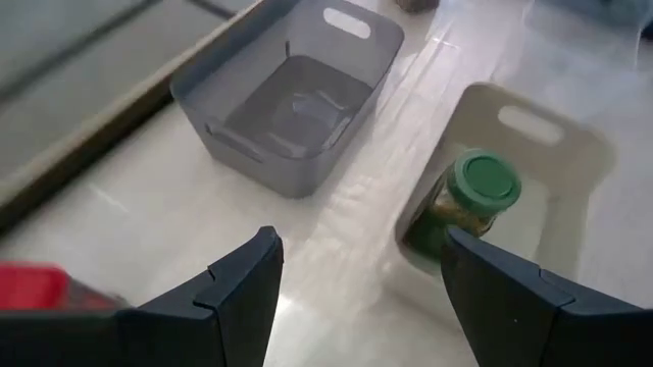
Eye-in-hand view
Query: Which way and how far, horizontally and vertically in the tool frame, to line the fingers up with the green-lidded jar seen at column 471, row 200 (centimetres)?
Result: 7.7 cm to the right, 2.1 cm down
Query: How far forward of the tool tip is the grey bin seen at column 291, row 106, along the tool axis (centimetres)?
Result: 28.0 cm
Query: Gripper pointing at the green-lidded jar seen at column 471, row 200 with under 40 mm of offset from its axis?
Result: No
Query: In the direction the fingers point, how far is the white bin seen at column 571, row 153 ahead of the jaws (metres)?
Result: 0.192 m
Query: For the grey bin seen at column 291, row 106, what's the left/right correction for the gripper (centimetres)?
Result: 5.4 cm to the left
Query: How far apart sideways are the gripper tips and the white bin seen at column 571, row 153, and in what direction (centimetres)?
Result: 20.8 cm to the right
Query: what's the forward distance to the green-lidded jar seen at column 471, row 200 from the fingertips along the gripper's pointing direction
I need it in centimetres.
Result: 9.1 cm
